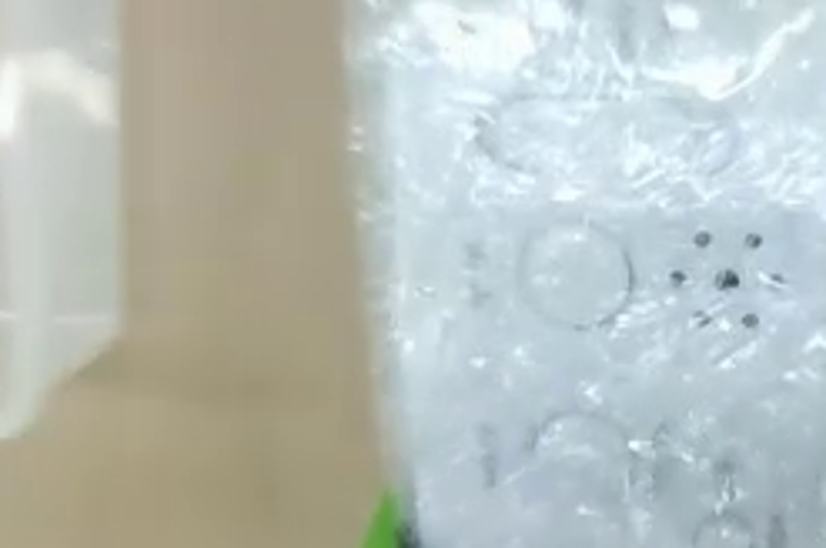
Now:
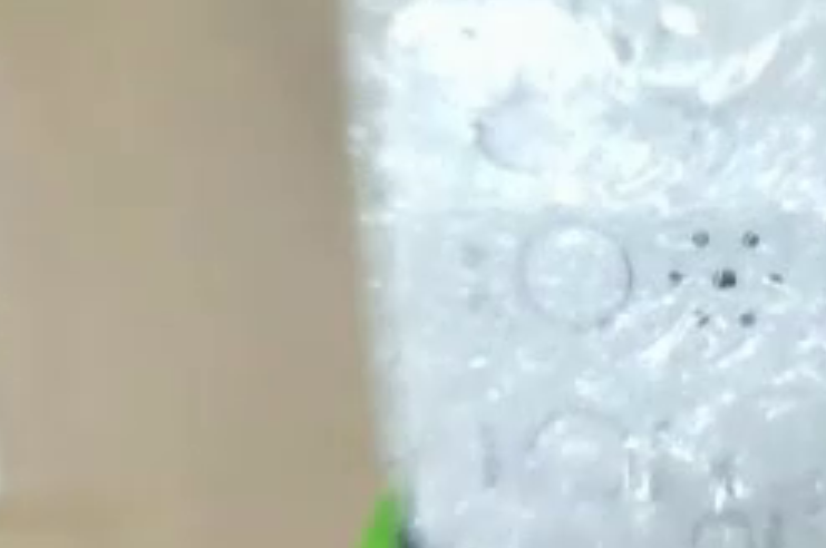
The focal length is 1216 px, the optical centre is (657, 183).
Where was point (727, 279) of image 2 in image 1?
moved
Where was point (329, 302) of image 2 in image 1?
hidden
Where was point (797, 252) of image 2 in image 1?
moved
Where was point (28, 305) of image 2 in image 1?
[209, 100]
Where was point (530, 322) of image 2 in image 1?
moved
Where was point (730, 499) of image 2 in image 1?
moved
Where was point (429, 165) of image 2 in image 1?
moved
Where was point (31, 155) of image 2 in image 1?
out of view
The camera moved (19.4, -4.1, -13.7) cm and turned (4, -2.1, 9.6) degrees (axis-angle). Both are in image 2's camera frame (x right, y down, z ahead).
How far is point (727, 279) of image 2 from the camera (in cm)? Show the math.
In image 1: it moved, so can't triangulate
Depth: about 11.4 cm
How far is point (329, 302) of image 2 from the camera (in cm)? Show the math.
In image 1: hidden, so can't triangulate
Depth: about 60.9 cm
